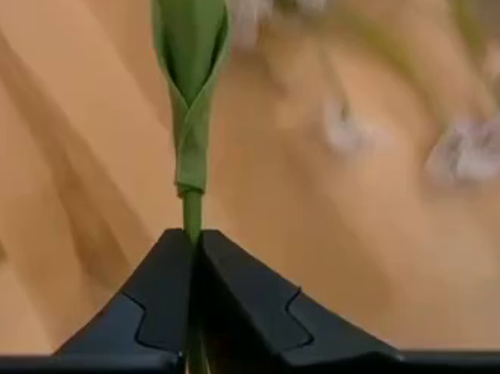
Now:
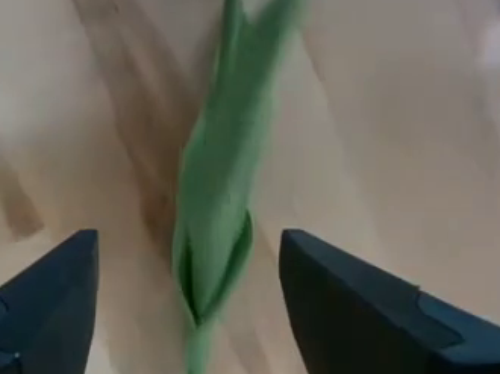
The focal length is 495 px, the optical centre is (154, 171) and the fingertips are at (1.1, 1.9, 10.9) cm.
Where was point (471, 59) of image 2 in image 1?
[271, 124]
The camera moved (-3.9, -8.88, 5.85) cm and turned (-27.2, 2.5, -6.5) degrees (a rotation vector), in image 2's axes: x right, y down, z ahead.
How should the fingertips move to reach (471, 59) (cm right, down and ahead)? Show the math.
Same point in image 1: (271, 124)
Lens distortion: small
Corrected for the turn = (271, 124) rotated by (27.2, -2.5, 6.5) degrees = (286, -127)
Parallax in y = -127 - 59 = -186 px
Pixels from centre = -127 - 171 = -298 px
Depth = (focal length * move down - pixels from centre * move ahead) / parallax = (495 * (-8.88) - (-298) * 5.85) / (-186) = (-4395.6 - (-1743.3)) / (-186) = -2652.3 / (-186) = 14.3 cm
Right of the camera ~ 9.3 cm
Down from the camera ~ -3.3 cm
Offset = (right, down, depth) - fingertips = (9.3, -3.3, 14.3) - (1.1, 1.9, 10.9) = (8.2, -5.2, 3.4) cm
Between the fingers? no
